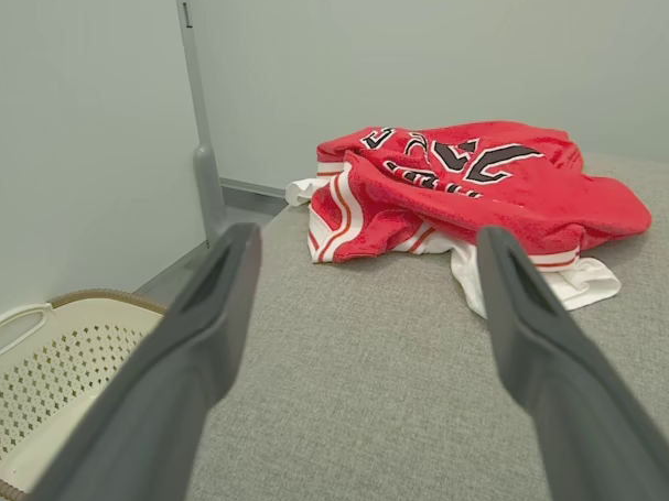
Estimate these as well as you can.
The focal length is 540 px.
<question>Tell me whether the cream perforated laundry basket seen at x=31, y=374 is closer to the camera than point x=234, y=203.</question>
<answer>Yes</answer>
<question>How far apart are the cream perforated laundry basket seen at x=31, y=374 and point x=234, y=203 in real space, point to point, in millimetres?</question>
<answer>Approx. 569mm</answer>
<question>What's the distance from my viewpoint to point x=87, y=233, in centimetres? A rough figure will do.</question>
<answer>Approx. 70cm</answer>
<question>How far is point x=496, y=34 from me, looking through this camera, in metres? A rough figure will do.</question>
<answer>Approx. 0.77m</answer>
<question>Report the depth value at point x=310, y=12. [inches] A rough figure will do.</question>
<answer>Approx. 34in</answer>
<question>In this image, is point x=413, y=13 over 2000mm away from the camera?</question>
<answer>No</answer>
